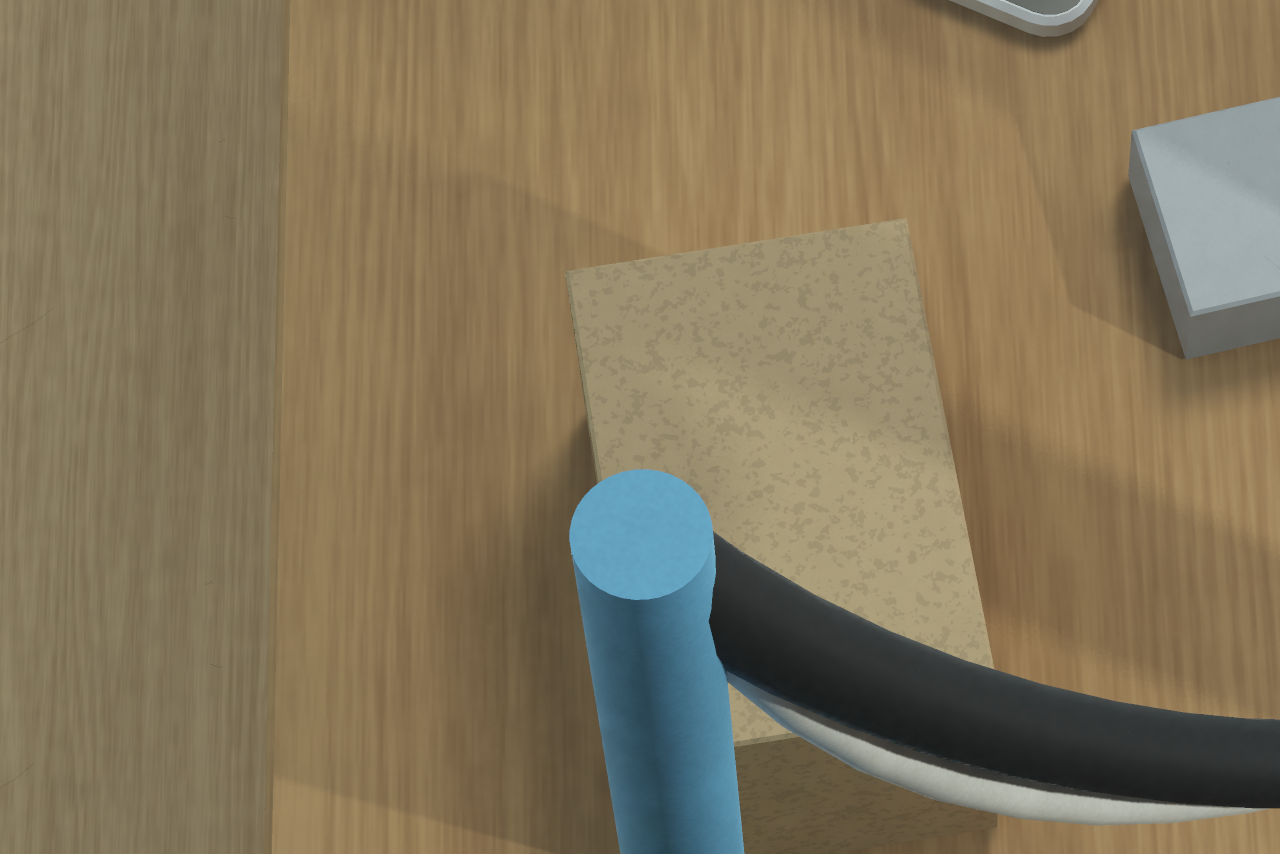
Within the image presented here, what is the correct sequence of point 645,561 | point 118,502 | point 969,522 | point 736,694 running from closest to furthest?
point 645,561, point 736,694, point 969,522, point 118,502

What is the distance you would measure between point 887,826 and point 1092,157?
17.1cm

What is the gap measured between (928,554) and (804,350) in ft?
0.172

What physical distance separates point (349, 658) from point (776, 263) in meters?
0.130

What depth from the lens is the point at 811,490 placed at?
3.225 ft

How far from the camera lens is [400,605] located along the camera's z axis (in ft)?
3.453

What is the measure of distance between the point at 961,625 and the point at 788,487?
0.046 meters

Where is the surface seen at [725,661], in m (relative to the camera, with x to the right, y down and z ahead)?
(0.010, 0.029, 0.593)

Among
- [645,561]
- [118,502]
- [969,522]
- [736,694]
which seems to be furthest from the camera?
[118,502]

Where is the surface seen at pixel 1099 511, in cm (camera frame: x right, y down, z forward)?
(9.9, 1.8, 105.3)

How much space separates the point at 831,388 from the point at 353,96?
0.170m

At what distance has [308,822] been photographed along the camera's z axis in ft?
3.385

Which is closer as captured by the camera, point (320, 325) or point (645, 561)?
point (645, 561)

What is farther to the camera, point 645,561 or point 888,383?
point 888,383

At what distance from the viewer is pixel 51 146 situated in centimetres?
182.9

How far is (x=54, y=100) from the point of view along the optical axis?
72.33 inches

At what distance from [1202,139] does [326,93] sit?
0.200 meters

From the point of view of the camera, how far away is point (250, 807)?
170.8cm

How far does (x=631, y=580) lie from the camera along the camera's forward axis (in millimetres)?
563

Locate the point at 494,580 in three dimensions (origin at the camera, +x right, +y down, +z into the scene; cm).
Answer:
(-3.2, 3.3, 105.4)

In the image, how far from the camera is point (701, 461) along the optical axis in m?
0.987

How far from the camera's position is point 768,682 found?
1.983 ft
